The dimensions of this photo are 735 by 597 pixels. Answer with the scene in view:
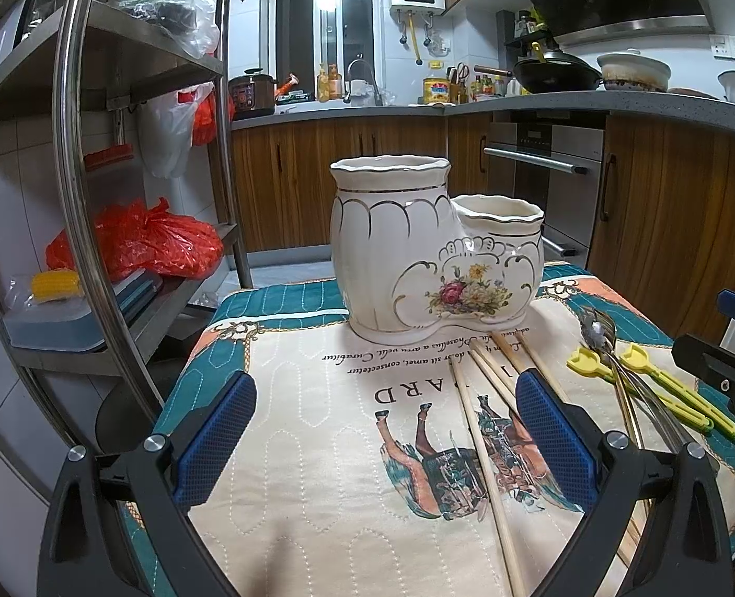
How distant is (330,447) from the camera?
16.5cm

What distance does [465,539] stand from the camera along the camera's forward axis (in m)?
0.11

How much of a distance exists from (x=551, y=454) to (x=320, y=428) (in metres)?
0.13

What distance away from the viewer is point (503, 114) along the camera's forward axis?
0.91m

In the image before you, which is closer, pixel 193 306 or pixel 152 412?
pixel 152 412

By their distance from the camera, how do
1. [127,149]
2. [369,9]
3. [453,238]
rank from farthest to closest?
[369,9] → [127,149] → [453,238]

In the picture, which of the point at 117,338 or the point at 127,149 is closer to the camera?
the point at 117,338

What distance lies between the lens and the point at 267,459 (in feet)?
0.51

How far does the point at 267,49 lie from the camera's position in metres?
1.60

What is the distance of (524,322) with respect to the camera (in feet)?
0.86

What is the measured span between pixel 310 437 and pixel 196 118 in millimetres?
1318

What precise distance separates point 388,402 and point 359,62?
7.071 feet

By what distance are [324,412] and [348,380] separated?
0.104 feet

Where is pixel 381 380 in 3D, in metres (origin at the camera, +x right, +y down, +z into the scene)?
(0.009, 0.055, 0.213)

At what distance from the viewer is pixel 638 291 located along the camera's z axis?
0.48 metres

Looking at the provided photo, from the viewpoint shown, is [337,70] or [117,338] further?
[337,70]

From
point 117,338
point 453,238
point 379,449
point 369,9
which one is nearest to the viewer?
point 379,449

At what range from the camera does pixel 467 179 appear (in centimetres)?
129.4

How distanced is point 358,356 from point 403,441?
0.269 feet

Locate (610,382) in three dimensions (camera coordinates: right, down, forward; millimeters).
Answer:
(177, 64, 181)

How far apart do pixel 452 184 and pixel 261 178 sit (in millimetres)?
944

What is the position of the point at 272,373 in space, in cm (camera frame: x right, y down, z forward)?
(-6.8, 5.4, 22.0)

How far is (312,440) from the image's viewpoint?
16.9 centimetres
